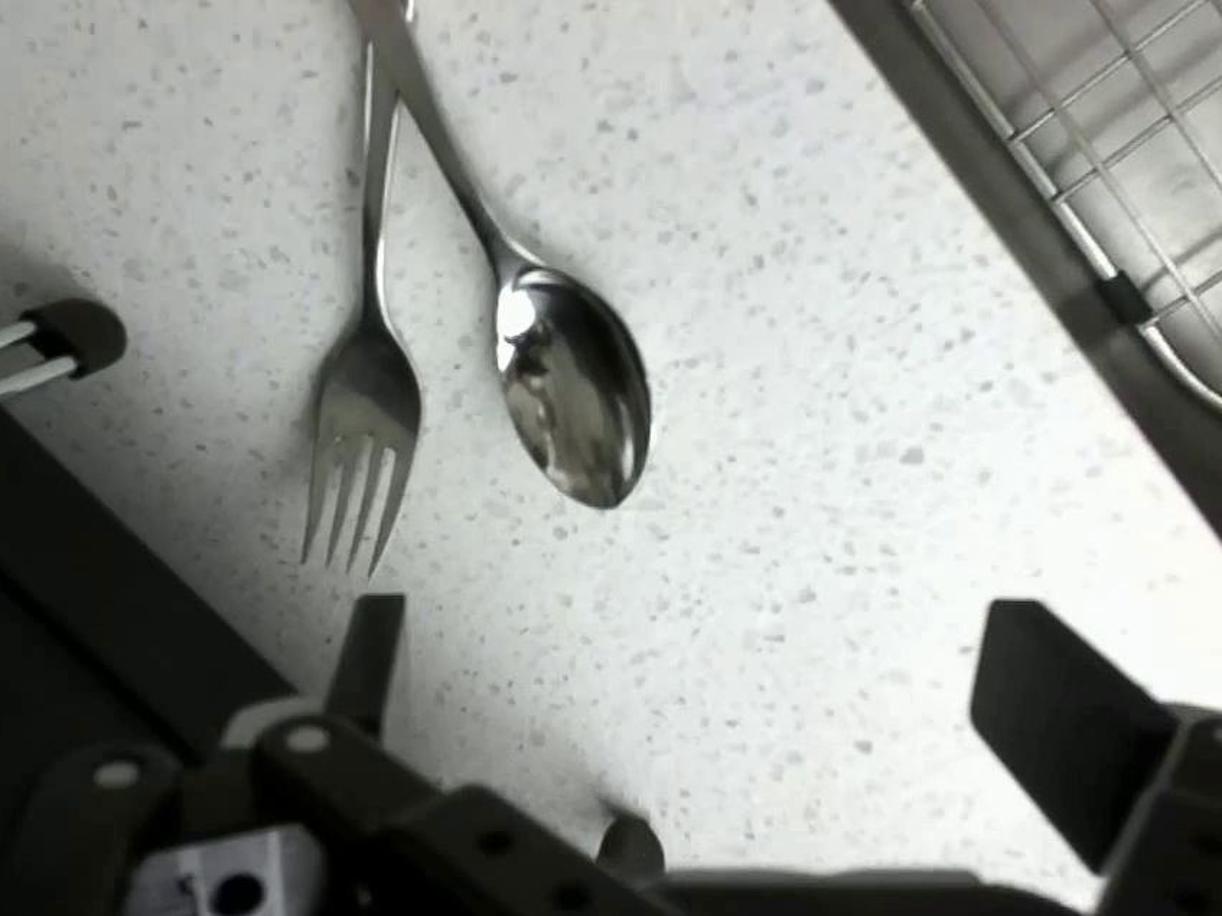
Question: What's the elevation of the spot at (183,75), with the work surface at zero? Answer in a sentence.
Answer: It's 0 mm up.

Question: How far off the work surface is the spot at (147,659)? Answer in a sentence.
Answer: It's 81 mm up.

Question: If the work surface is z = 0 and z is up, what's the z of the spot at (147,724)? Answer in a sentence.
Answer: Its height is 90 mm.

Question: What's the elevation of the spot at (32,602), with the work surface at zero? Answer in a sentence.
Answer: Its height is 88 mm.

